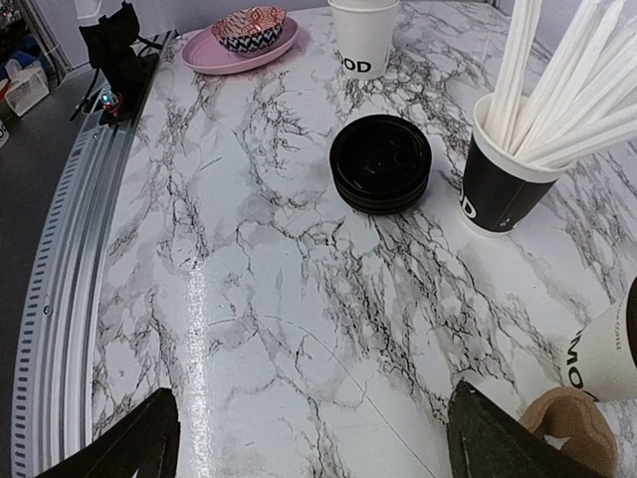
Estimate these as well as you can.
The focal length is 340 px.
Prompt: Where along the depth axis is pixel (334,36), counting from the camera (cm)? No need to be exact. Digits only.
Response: 51

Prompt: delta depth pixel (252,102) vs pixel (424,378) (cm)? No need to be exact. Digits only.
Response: 19

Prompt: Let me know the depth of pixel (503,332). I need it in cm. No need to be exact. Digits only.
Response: 25

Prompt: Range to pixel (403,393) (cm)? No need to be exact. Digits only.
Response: 23

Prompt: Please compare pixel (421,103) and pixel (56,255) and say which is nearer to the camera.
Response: pixel (56,255)

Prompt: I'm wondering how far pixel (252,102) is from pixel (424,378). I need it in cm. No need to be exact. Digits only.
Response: 38

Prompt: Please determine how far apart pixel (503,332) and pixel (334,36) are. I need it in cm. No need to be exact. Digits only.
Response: 50

